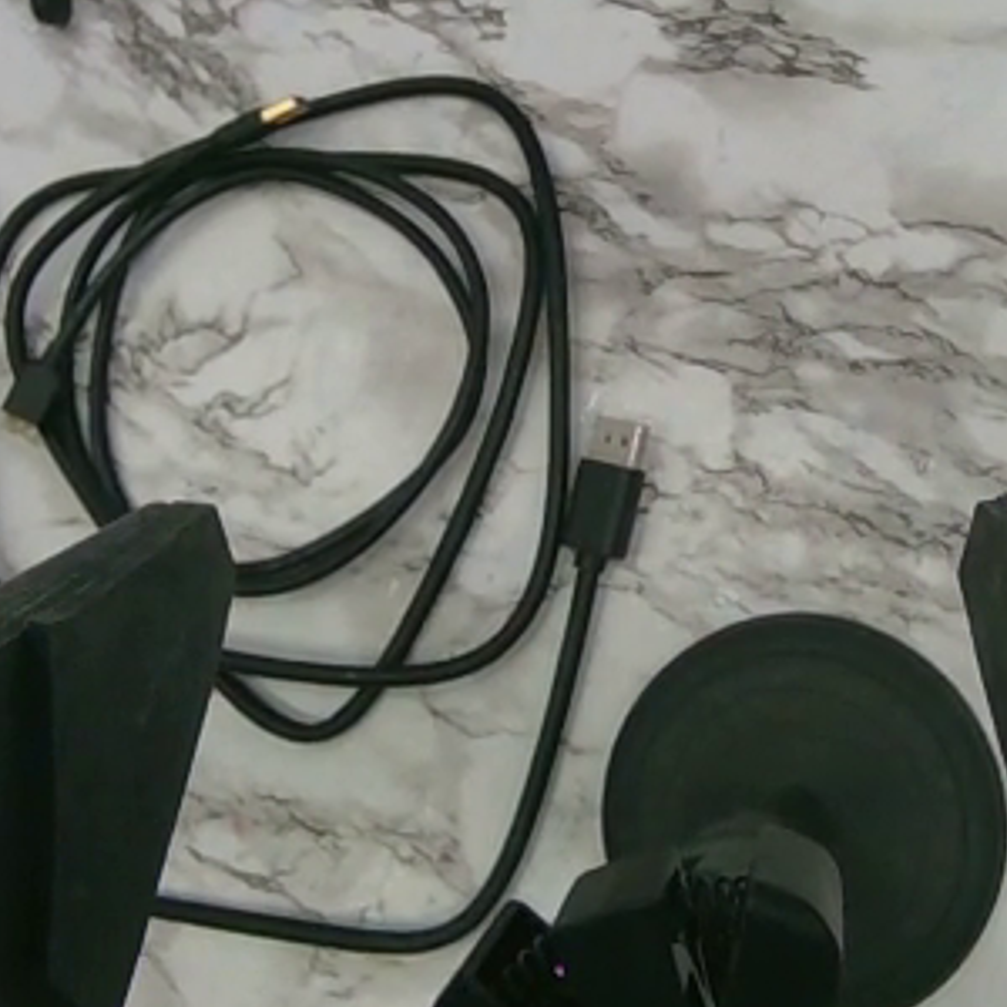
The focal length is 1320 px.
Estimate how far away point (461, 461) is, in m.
0.407
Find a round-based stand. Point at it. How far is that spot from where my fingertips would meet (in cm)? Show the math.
Where the fingertips would meet: at (592, 534), depth ≈ 14.9 cm
Round-based stand: at (813, 723), depth ≈ 35.6 cm
Ahead = object depth − fingertip depth = 35.6 − 14.9 = 20.7 cm
Right of the fingertips ≈ 5.1 cm
Down from the fingertips ≈ 7.8 cm
Distance = √(ahead² + right² + down²) = √(20.7² + 5.1² + 7.8²) = 22.7 cm
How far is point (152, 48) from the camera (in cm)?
46.6
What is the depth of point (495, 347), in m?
0.414
